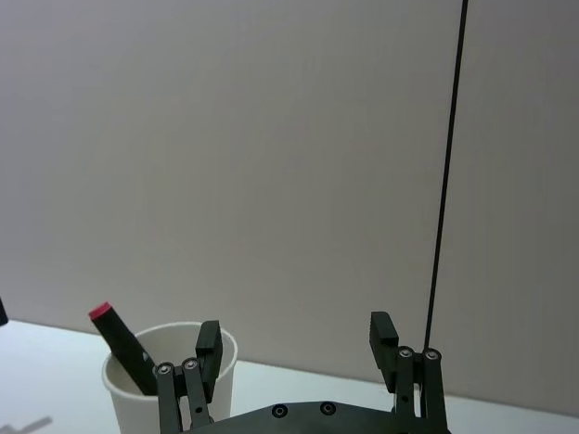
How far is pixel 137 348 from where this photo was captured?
25.3 centimetres

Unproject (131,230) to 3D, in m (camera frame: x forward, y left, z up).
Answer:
(0.430, 0.187, -0.016)

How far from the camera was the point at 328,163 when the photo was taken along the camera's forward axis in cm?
34.9

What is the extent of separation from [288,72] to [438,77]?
5.17 inches

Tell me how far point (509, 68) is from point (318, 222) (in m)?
0.206

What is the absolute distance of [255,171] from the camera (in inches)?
14.61

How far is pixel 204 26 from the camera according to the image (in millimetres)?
347

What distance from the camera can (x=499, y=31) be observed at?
28.6cm

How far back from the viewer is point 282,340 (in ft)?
1.357

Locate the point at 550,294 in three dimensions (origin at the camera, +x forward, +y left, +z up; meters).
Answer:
(0.324, -0.233, -0.069)

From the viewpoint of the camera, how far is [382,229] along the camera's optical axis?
35.1cm

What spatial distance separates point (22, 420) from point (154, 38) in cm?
39.7

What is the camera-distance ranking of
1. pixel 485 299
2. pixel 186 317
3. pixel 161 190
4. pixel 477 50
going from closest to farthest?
pixel 477 50, pixel 485 299, pixel 161 190, pixel 186 317

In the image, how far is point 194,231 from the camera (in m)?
0.408

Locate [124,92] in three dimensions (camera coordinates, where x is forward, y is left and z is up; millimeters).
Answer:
(387, 176, 133)

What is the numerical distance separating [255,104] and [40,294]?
40.0cm

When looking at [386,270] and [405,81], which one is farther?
[386,270]

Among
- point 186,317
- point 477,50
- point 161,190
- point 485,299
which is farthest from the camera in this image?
point 186,317

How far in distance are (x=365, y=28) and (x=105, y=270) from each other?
0.401 metres

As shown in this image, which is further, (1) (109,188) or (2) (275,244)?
(1) (109,188)

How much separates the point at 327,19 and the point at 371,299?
267 millimetres

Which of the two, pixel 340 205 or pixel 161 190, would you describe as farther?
pixel 161 190

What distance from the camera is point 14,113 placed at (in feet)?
1.398
